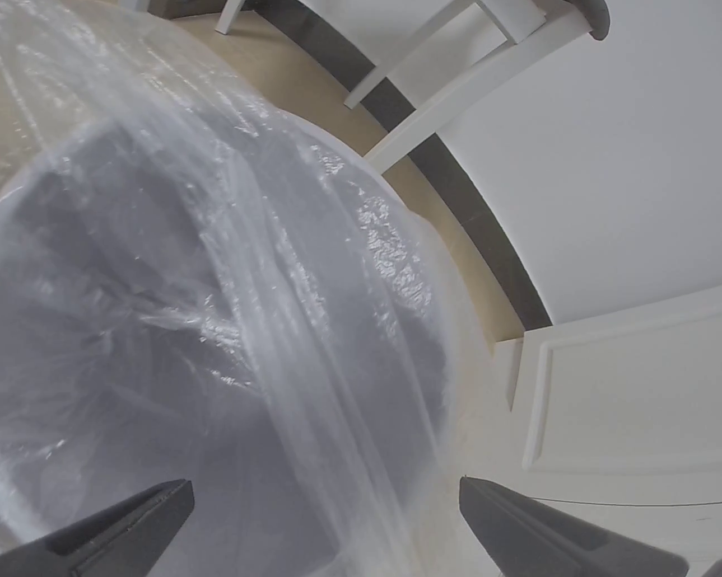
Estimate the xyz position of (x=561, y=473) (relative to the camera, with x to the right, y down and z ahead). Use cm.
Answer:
(34.2, 28.2, 36.6)

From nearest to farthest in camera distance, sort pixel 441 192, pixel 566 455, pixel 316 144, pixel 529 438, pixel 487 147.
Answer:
pixel 316 144 → pixel 566 455 → pixel 529 438 → pixel 487 147 → pixel 441 192

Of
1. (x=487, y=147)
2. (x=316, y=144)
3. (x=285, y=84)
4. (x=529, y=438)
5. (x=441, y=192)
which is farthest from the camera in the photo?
(x=441, y=192)

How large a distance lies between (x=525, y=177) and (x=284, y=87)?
0.57m

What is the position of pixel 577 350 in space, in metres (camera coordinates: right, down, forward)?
(0.459, 0.110, 0.530)

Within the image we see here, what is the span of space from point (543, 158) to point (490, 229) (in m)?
0.23

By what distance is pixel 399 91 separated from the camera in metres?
0.63

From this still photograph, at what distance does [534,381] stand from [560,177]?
18.48 inches

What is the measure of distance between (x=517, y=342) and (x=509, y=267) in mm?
242

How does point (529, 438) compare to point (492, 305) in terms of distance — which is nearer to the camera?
point (529, 438)

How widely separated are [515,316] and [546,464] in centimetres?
56.4

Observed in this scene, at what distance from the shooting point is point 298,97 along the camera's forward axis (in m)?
0.54

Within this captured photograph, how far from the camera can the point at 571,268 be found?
736mm

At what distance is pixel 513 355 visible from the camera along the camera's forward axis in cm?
66.3

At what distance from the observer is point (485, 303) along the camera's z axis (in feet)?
2.52

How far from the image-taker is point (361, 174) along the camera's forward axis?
6.53 inches

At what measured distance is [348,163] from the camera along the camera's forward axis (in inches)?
6.39

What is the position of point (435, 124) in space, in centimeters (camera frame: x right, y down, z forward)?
(8.5, -18.3, 30.8)

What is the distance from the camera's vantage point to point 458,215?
79.4cm

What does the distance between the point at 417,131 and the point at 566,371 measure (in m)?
0.53

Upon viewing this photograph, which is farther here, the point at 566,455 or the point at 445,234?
the point at 445,234

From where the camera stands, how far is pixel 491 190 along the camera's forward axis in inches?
28.23

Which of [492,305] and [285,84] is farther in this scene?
[492,305]
